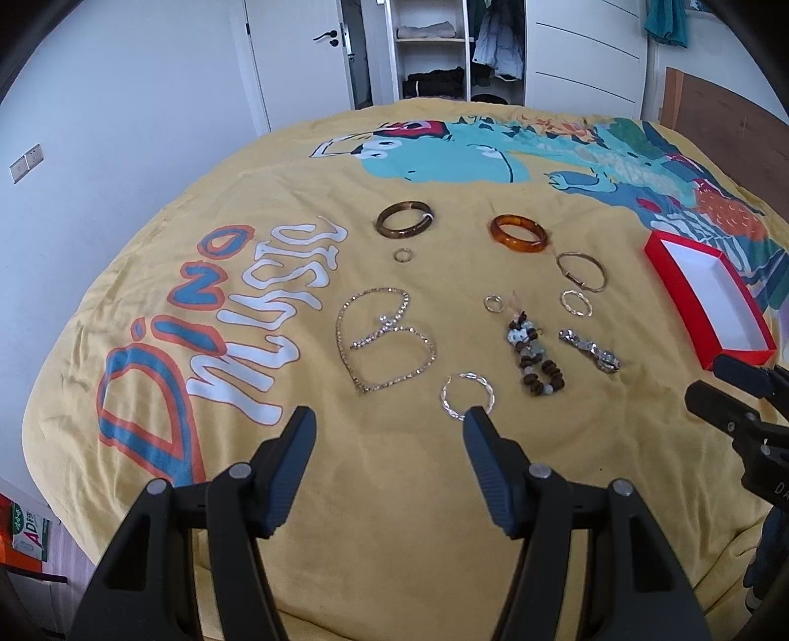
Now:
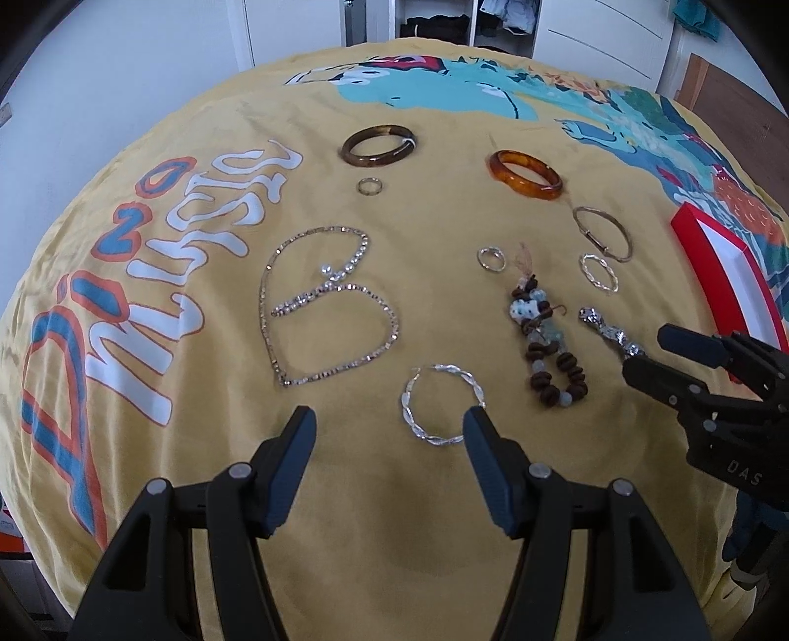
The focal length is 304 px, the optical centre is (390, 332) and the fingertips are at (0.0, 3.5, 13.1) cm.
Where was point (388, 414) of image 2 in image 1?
[433, 405]
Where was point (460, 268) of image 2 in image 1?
[473, 311]
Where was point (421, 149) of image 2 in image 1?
[438, 221]
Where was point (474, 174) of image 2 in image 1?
[479, 239]
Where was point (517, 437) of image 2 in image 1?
[515, 431]
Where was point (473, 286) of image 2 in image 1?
[482, 322]
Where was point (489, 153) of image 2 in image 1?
[489, 219]
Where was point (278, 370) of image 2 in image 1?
[358, 383]
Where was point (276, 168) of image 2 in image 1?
[329, 241]
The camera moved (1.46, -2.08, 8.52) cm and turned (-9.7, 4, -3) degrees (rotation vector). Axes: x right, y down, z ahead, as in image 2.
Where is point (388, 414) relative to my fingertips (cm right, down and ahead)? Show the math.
Same point in image 1: (433, 405)
Lens distortion: small
With the camera's turn undone = (433, 405) rotated by (9.7, -4, 3) degrees = (408, 353)
Parallax in y = 353 - 414 = -61 px
Pixels from centre = 353 - 332 = 21 px
Depth = (focal length * move down - pixels from centre * move ahead) / parallax = (304 * (-2.08) - 21 * 8.52) / (-61) = (-632.32 - 178.92) / (-61) = -811.24 / (-61) = 13.3 cm
Right of the camera = (x - centre x) * depth / focal length = (388 - 390) * 13.3 / 304 = -0.1 cm
Down from the camera = (y - centre y) * depth / focal length = (414 - 332) * 13.3 / 304 = 3.6 cm
From the fingertips = (right, down, depth) - fingertips = (-0.1, 3.6, 13.3) - (0.0, 3.5, 13.1) = (-0.1, 0.1, 0.2) cm
Between the fingers? yes
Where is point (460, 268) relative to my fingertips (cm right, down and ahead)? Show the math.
Same point in image 1: (473, 311)
Lens distortion: small
With the camera's turn undone = (473, 311) rotated by (9.7, -4, 3) degrees = (455, 263)
Parallax in x = 455 - 460 = -5 px, too small to triangulate
Estimated depth ≈ 18.1 cm
Right of the camera ≈ 4.3 cm
Down from the camera ≈ -4.0 cm
From the fingertips = (right, down, depth) - fingertips = (4.3, -4.0, 18.1) - (0.0, 3.5, 13.1) = (4.3, -7.5, 5.0) cm
Between the fingers? no
